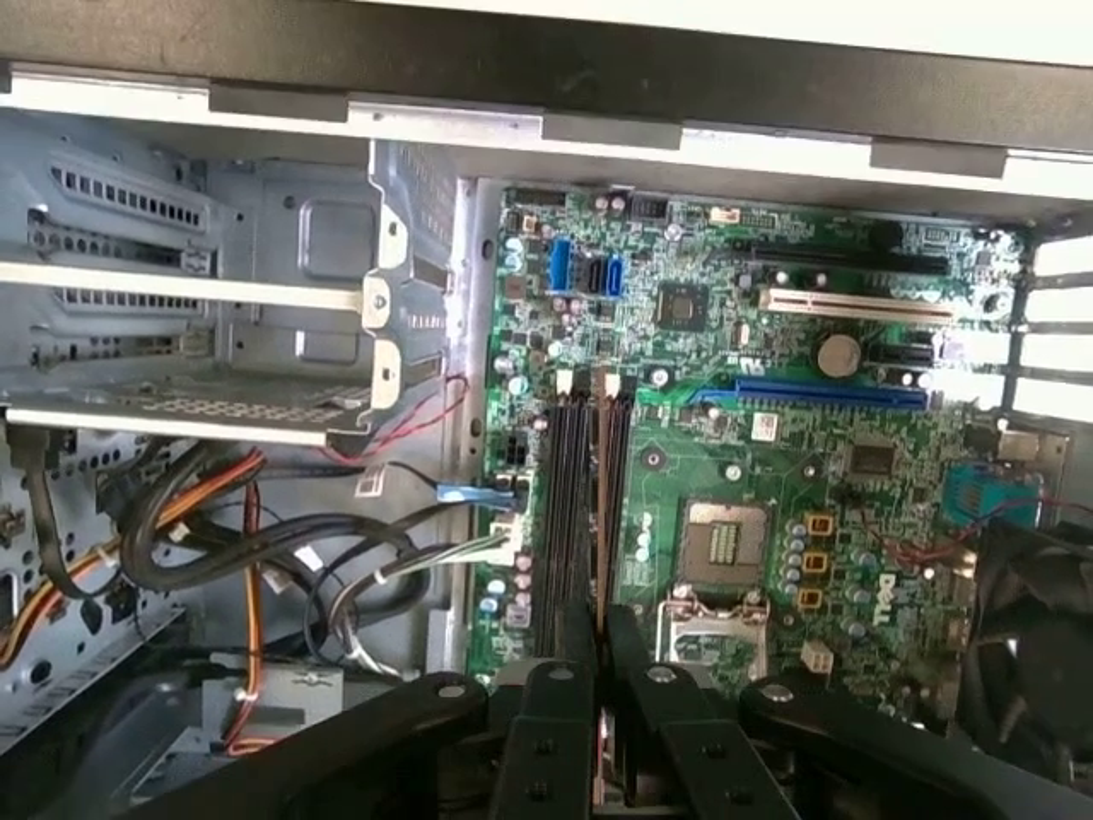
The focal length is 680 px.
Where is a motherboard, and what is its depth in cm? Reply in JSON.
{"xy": [794, 363], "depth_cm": 31.5}
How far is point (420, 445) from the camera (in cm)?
32.5
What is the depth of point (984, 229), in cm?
30.7
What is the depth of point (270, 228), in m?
0.319
